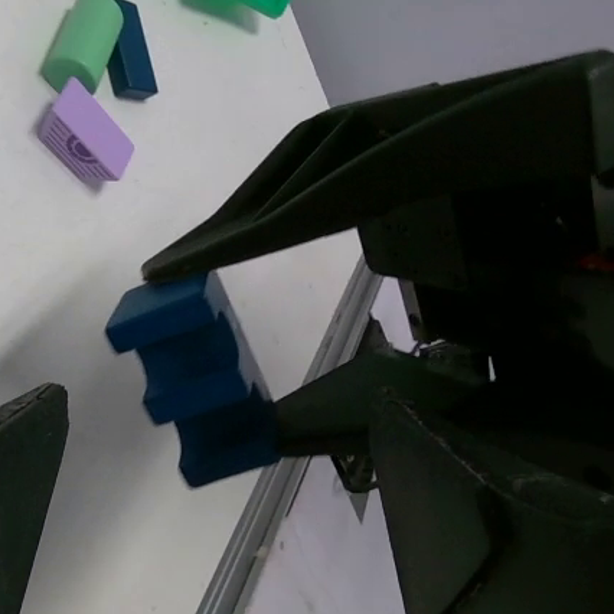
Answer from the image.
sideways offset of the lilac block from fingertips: 0.078 m left.
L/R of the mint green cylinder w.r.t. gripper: Left.
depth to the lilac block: 0.309 m.
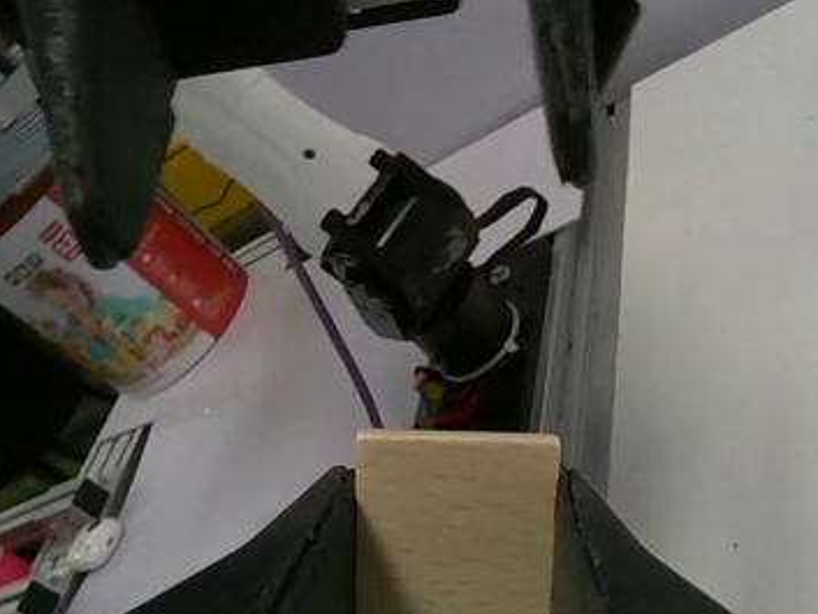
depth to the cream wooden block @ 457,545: 0.134 m.
